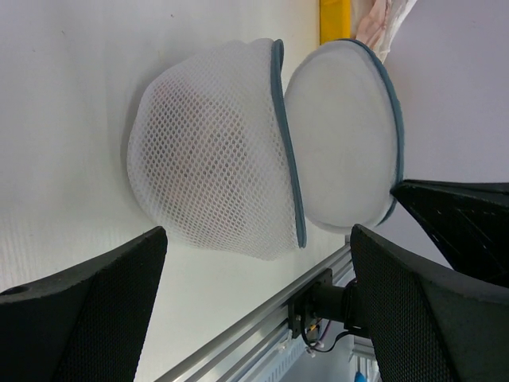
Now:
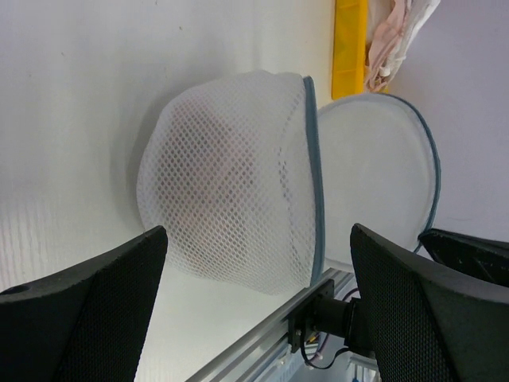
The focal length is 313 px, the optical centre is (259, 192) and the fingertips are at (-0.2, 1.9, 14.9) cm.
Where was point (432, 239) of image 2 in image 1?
[406, 193]
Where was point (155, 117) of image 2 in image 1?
[139, 99]
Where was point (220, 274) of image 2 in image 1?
[216, 243]
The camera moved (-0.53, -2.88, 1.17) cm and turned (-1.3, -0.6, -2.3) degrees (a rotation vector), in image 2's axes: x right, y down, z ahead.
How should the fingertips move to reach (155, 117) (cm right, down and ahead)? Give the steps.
Same point in image 1: (139, 99)
Lens distortion: small
Without the rotation = (139, 99) rotated by (1.3, 0.6, 2.3) degrees = (146, 87)
Parallax in y = 87 - 117 = -30 px
Pixels from centre = 87 - 192 = -105 px
Depth = (focal length * move down - pixels from centre * move ahead) / parallax = (313 * (-2.88) - (-105) * 1.17) / (-30) = (-901.44 - (-122.85)) / (-30) = -778.59 / (-30) = 26.0 cm
Right of the camera = (x - centre x) * depth / focal length = (155 - 259) * 26.0 / 313 = -8.6 cm
Down from the camera = (y - centre y) * depth / focal length = (117 - 192) * 26.0 / 313 = -6.2 cm
From the fingertips = (right, down, depth) - fingertips = (-8.6, -6.2, 26.0) - (-0.2, 1.9, 14.9) = (-8.4, -8.1, 11.1) cm
Between the fingers? no
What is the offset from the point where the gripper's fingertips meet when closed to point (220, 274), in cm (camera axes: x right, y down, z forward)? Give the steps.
Same point in image 1: (216, 243)
Lens distortion: small
Without the rotation = (216, 243) rotated by (1.3, 0.6, 2.3) degrees = (218, 234)
Parallax in y = 234 - 274 = -40 px
Pixels from centre = 234 - 192 = 42 px
Depth = (focal length * move down - pixels from centre * move ahead) / parallax = (313 * (-2.88) - 42 * 1.17) / (-40) = (-901.44 - 49.14) / (-40) = -950.58 / (-40) = 23.8 cm
Right of the camera = (x - centre x) * depth / focal length = (220 - 259) * 23.8 / 313 = -3.0 cm
Down from the camera = (y - centre y) * depth / focal length = (274 - 192) * 23.8 / 313 = 6.2 cm
From the fingertips = (right, down, depth) - fingertips = (-3.0, 6.2, 23.8) - (-0.2, 1.9, 14.9) = (-2.8, 4.3, 8.9) cm
Between the fingers? no
